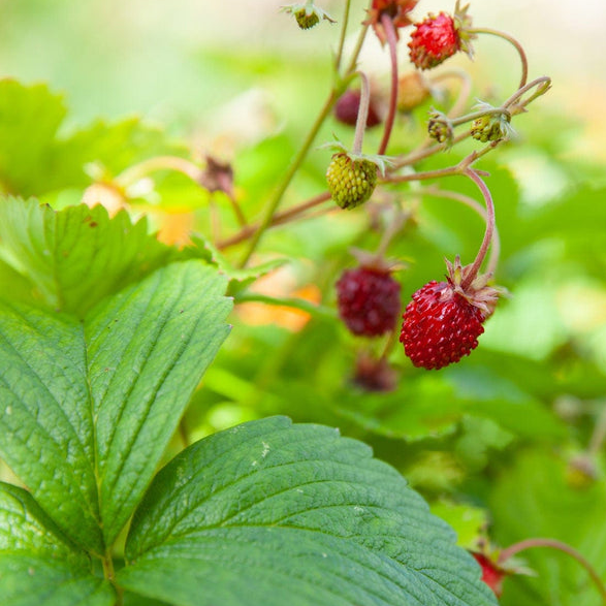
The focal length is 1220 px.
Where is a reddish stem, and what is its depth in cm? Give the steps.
Location: (392, 80)
Edges: (383, 154), (391, 18)
Apparent size = √((391 − 383)² + (154 − 18)²) = 136 px
True size ≈ 2.1 cm
Depth = focal length × true size ÷ apparent size = 1220 × 2.1 ÷ 136 = 18.8 cm
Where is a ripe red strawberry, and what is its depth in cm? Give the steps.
Location: (445, 320)
Edges: (411, 360), (476, 282)
Apparent size = √((476 − 411)² + (360 − 282)²) = 102 px
True size ≈ 1.5 cm
Depth = focal length × true size ÷ apparent size = 1220 × 1.5 ÷ 102 = 17.9 cm
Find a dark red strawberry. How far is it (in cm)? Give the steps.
Location: (369, 299)
Edges: (357, 266), (380, 335)
Apparent size = √((380 − 357)² + (335 − 266)²) = 73 px
True size ≈ 1.2 cm
Depth = focal length × true size ÷ apparent size = 1220 × 1.2 ÷ 73 = 20.1 cm
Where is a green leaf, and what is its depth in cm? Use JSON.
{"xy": [310, 553], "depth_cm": 15.8}
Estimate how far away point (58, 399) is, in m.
0.169
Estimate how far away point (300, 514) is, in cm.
16.3
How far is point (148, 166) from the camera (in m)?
0.238
